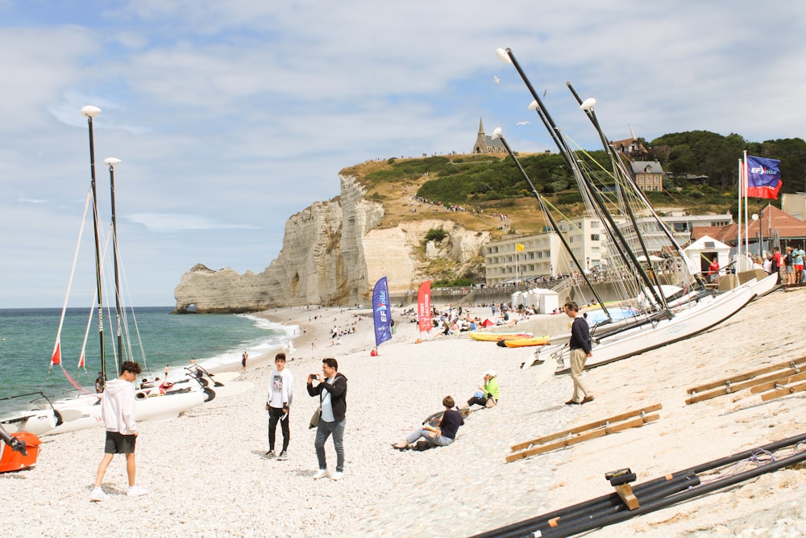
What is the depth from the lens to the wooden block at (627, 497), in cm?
460.9
